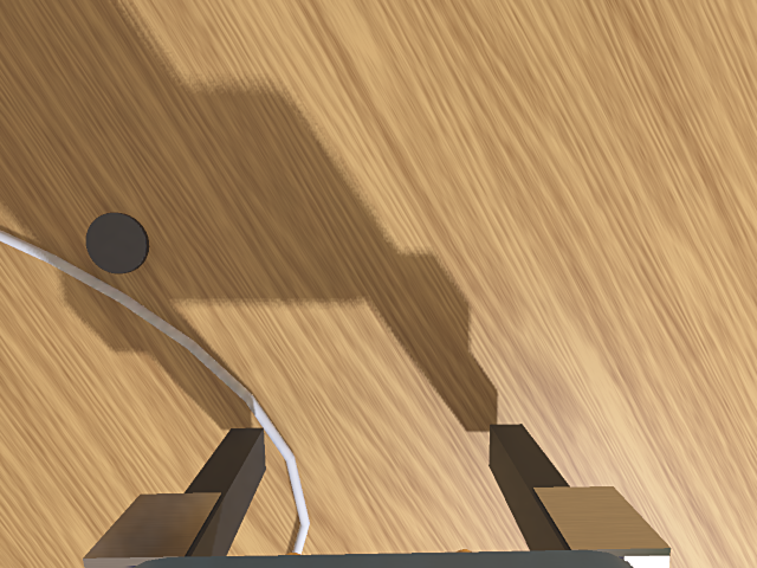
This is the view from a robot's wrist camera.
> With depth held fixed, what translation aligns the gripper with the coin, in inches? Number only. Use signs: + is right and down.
-3.7, -2.9
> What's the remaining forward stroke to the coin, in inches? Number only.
0.4
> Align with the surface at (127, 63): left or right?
left
